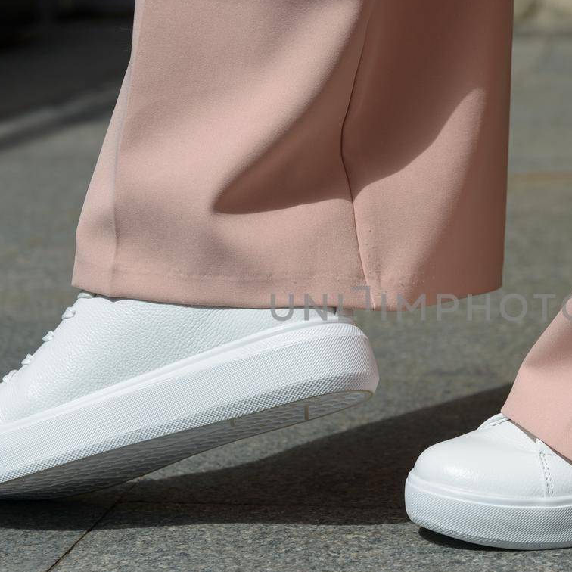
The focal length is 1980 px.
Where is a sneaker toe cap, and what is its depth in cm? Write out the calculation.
Location: (481, 466)
Edge pixels: (417, 458), (542, 474)
Apparent span = √((542 − 417)² + (474 − 458)²) = 126 px
Actual span ≈ 7.1 cm
Depth = focal length × actual span ÷ apparent span = 1980 × 7.1 ÷ 126 = 111.6 cm
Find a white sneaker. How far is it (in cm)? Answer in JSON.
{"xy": [145, 394], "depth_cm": 111.8}
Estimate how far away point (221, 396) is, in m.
1.111
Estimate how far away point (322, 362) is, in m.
1.105
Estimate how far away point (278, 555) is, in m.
1.114
